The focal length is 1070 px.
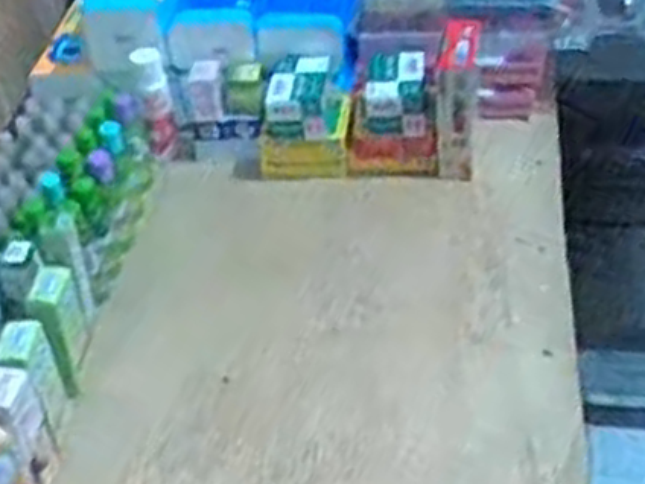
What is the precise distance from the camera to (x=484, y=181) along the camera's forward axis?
112.3 cm

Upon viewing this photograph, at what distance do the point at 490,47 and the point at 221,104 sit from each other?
1.005 ft

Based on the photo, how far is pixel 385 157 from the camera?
1121 millimetres

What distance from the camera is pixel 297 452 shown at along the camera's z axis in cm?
88.8

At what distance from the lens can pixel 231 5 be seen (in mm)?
1162

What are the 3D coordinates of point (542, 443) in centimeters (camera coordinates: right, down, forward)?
(17.4, 15.9, 89.1)

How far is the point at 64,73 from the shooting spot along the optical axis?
4.027 ft

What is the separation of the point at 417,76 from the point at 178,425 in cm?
44.6

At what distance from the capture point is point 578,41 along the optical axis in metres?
1.180

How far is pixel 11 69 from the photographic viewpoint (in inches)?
50.56

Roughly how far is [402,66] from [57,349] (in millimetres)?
469

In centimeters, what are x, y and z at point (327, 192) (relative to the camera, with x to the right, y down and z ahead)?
(0.5, -5.4, 115.1)

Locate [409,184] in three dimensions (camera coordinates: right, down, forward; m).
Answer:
(0.090, -0.060, 1.122)

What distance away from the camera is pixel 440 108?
1.118 metres

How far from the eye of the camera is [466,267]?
1029 mm

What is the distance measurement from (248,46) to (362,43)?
12.6 cm
